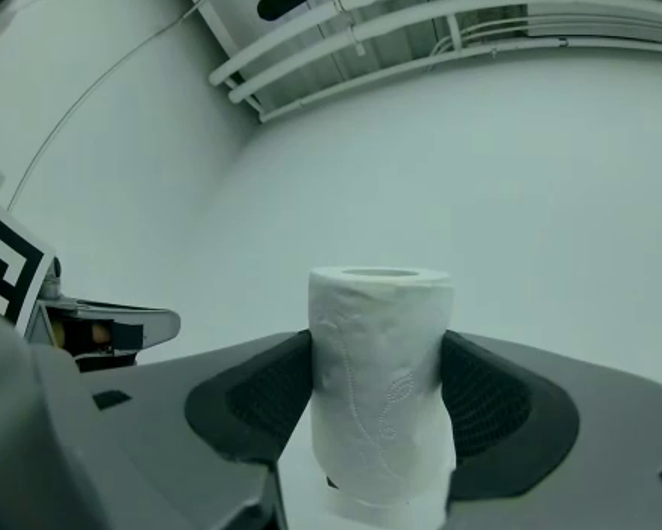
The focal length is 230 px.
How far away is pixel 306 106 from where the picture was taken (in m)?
1.366

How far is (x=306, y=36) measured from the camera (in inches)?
42.97

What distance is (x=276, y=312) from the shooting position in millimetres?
625

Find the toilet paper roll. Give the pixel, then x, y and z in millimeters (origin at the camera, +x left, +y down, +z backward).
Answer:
[381, 363], at (-18, 39, -86)

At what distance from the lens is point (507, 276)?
0.367 meters

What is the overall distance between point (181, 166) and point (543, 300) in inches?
63.60

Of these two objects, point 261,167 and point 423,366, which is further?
point 261,167

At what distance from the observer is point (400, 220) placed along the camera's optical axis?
0.558m

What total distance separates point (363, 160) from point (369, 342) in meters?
0.793

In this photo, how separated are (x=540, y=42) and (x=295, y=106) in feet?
4.887

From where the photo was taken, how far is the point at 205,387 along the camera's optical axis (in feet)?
0.178

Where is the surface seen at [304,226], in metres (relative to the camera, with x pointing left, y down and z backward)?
(0.087, -0.122, -0.735)

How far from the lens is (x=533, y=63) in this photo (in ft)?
1.796

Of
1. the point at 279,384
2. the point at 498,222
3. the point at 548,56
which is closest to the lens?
the point at 279,384

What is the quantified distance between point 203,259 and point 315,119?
37.11 inches

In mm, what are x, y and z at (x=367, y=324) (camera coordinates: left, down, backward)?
(-13, 23, -85)

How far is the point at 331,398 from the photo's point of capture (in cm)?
9.9

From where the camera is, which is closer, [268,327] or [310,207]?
[268,327]
